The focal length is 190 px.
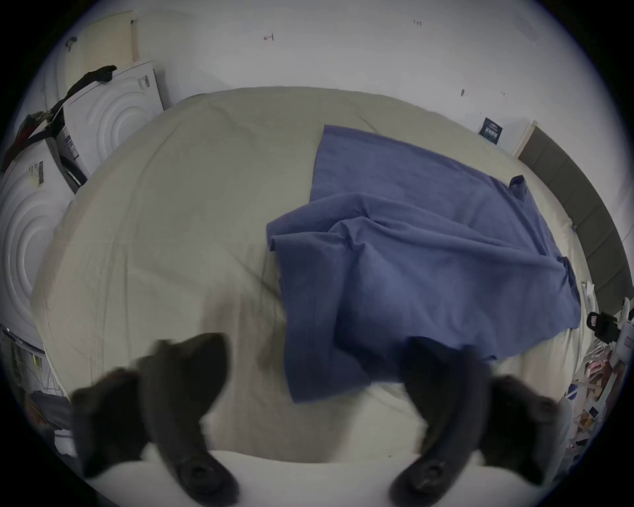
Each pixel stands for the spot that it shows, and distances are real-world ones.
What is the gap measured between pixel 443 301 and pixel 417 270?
0.120 feet

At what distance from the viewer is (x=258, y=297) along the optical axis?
13.1 centimetres

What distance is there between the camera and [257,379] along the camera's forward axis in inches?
3.98

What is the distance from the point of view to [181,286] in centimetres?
12.9

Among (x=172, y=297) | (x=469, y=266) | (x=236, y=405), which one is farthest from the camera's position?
(x=469, y=266)

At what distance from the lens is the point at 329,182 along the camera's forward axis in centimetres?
19.6

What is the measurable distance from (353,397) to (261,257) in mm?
125

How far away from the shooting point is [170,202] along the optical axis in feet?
0.579

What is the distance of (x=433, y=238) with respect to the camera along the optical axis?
0.149 m

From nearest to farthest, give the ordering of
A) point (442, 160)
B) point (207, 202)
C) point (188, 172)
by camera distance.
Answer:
point (207, 202), point (188, 172), point (442, 160)

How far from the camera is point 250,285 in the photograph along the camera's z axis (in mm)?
135

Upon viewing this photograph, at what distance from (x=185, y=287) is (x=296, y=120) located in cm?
33.8

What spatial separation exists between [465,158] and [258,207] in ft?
1.507

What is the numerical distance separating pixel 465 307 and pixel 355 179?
177 millimetres

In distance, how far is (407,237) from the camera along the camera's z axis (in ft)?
0.489

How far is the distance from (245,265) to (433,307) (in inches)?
6.19

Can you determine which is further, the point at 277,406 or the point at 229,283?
the point at 229,283

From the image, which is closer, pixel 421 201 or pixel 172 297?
pixel 172 297

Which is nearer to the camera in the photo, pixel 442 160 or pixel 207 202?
pixel 207 202

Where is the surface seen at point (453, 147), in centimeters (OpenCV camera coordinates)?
(34.0, -26.9, 33.6)

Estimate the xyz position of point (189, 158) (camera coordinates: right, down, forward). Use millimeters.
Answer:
(-202, -152, 226)

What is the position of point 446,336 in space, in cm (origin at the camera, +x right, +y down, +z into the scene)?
(10.4, 6.6, 11.8)

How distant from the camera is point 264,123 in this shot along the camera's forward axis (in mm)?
290
